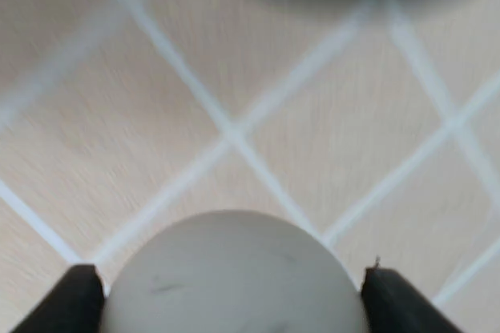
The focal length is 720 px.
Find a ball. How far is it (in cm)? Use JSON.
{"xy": [235, 329], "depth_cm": 9.1}
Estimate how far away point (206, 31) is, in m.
0.164
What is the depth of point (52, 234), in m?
0.167
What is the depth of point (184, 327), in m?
0.091
